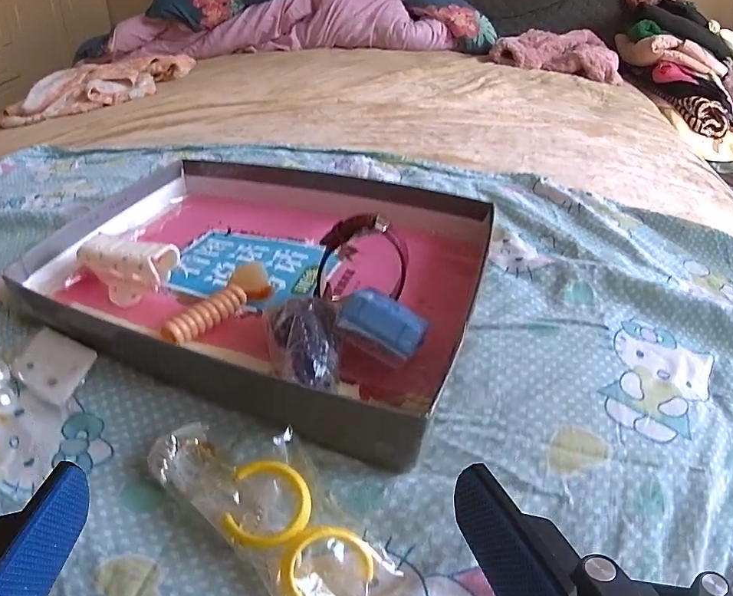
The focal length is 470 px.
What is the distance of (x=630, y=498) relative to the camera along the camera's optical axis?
0.625ft

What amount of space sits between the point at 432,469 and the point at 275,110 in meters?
0.657

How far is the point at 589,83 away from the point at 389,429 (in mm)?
1333

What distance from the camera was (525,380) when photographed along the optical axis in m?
0.252

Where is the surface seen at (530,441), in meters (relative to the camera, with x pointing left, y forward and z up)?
(-0.084, 0.218, -0.068)

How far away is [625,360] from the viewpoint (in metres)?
0.266

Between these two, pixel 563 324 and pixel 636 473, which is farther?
pixel 563 324

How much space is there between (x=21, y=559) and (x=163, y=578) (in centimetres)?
12.4

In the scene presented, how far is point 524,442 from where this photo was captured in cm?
21.8

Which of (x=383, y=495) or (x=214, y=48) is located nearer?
(x=383, y=495)

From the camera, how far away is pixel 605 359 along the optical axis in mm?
266

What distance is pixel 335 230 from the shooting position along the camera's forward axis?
0.250 meters

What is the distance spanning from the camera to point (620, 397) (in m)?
0.241

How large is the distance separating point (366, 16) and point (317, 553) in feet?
5.093

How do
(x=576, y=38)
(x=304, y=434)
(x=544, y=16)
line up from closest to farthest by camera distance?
1. (x=304, y=434)
2. (x=576, y=38)
3. (x=544, y=16)

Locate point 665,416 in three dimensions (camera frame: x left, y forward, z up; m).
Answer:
(-0.181, 0.231, -0.062)

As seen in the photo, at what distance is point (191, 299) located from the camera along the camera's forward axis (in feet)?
0.986
